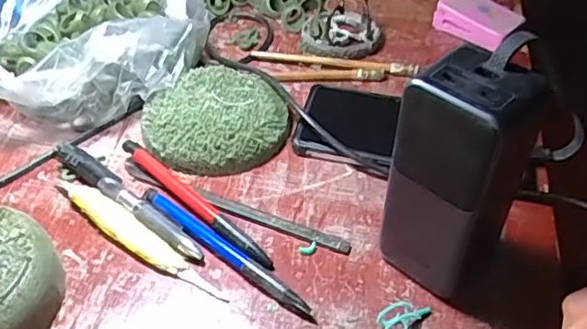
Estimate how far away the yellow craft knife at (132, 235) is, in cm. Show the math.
Edge pixels: (60, 181), (221, 300)
Real span across the line of sight: about 12.4 cm
Span in the image = sqrt((221 - 60)^2 + (300 - 181)^2) = 200 px
Focal length: about 600 px
Distance from the camera = focal length * real span / span in the image = 600 * 12.4 / 200 = 37.2 cm
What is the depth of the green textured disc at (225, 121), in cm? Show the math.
Edge pixels: (140, 121), (291, 121)
Real span across the line of sight: about 11.2 cm
Span in the image = 291 - 140 = 151 px
Distance from the camera = focal length * real span / span in the image = 600 * 11.2 / 151 = 44.5 cm
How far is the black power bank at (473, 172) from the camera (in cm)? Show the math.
Edge pixels: (488, 52), (405, 274)
Real span across the line of sight: about 12.6 cm
Span in the image = sqrt((488 - 405)^2 + (274 - 52)^2) = 237 px
Distance from the camera = focal length * real span / span in the image = 600 * 12.6 / 237 = 31.9 cm
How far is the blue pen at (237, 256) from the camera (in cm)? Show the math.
Edge pixels: (144, 192), (312, 316)
Real span across the line of sight: about 12.7 cm
Span in the image = sqrt((312 - 144)^2 + (316 - 192)^2) = 209 px
Distance from the camera = focal length * real span / span in the image = 600 * 12.7 / 209 = 36.5 cm
